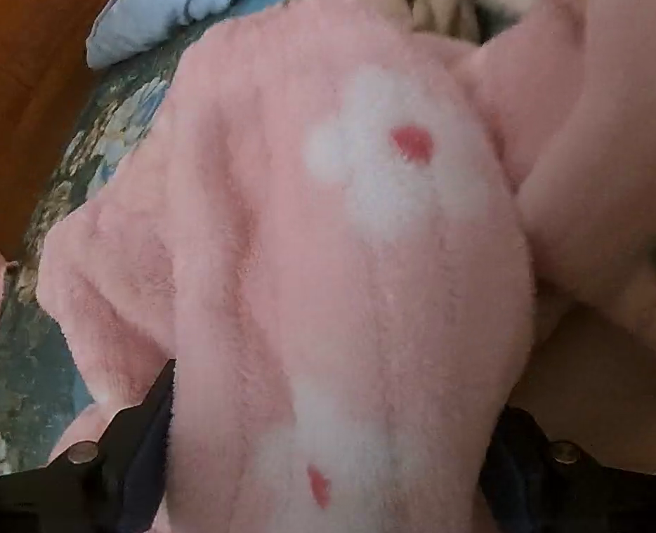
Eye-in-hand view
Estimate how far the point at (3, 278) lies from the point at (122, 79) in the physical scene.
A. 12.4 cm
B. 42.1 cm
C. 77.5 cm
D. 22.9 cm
B
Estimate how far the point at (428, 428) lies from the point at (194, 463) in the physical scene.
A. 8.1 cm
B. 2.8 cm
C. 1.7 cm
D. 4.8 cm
D
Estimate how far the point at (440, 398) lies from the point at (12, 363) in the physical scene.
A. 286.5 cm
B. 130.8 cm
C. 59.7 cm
C
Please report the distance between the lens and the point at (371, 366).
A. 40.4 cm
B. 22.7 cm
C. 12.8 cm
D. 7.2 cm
D
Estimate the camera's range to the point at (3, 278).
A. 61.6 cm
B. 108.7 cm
A
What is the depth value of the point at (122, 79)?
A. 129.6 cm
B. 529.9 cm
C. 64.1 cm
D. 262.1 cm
C
